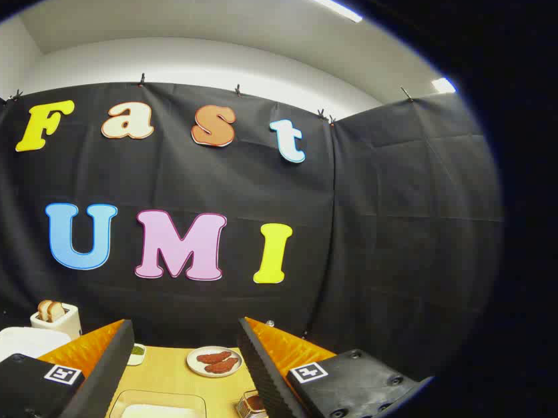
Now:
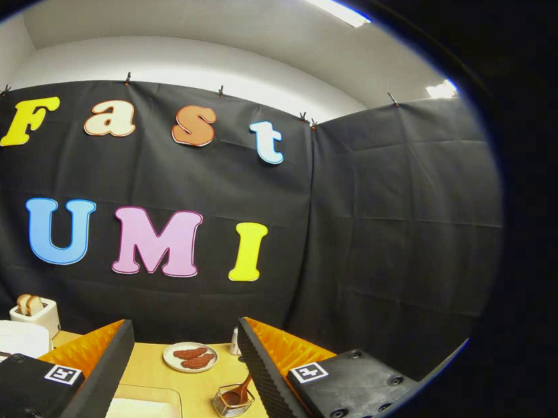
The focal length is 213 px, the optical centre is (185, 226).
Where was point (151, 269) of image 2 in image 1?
[175, 272]
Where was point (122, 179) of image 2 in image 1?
[143, 181]
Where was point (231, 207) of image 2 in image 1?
[255, 208]
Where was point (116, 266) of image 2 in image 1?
[139, 270]
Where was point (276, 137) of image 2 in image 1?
[297, 135]
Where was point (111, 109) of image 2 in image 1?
[127, 111]
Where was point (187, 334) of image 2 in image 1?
[217, 339]
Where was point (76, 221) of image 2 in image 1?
[97, 225]
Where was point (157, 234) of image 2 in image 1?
[181, 237]
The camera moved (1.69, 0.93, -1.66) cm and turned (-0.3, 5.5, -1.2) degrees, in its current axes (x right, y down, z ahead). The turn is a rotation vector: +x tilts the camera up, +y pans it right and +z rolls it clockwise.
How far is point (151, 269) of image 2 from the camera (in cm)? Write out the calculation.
Same point in image 1: (175, 272)
Lens distortion: too large to triangulate
Depth by eye ≈ 85.6 cm
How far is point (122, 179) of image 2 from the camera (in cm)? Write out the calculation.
Same point in image 1: (143, 181)
Lens distortion: too large to triangulate
Depth by eye ≈ 83.9 cm
